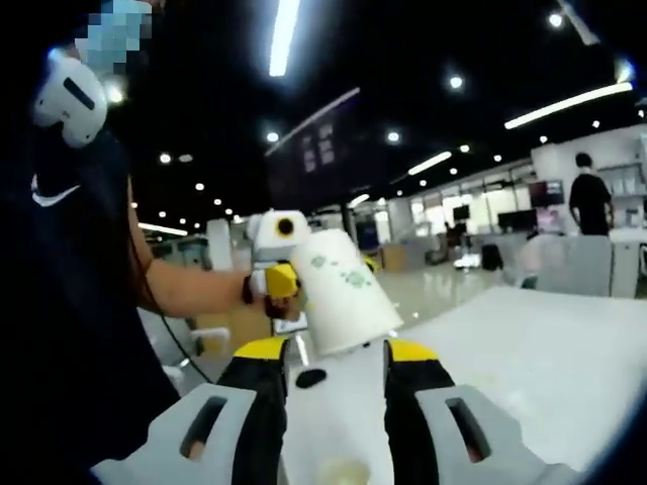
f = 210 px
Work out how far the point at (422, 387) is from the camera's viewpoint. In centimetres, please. 6.2 centimetres
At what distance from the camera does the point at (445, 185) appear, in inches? 214.2 inches
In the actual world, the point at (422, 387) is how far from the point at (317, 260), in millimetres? 104 millimetres
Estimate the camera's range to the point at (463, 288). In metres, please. 3.448 metres
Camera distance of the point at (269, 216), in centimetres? 26.9 centimetres
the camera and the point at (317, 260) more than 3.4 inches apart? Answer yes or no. Yes
